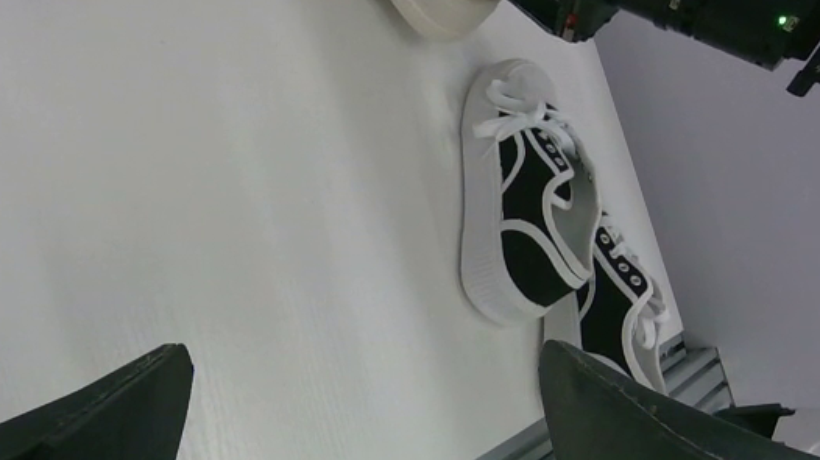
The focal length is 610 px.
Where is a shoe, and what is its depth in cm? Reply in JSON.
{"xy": [532, 201], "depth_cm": 44.5}
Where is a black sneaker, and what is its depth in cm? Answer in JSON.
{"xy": [622, 309], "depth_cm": 47.0}
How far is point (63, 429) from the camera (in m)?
0.091
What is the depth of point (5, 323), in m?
0.272
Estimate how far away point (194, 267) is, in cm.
33.6
